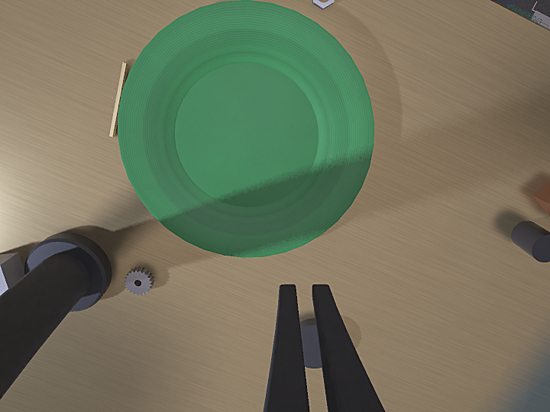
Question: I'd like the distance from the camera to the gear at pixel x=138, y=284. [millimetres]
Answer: Estimated at 487 mm.

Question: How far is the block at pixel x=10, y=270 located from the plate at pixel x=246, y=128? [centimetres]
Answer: Straight line: 30.0 cm.

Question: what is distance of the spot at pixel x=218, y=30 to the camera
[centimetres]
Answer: Depth: 40.1 cm.

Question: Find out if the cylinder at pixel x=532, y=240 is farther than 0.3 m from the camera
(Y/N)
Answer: Y

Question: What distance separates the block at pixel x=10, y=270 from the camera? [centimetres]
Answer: Close to 46.8 cm.

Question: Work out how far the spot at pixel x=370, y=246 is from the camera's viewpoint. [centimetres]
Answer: Roughly 47.8 cm from the viewpoint.

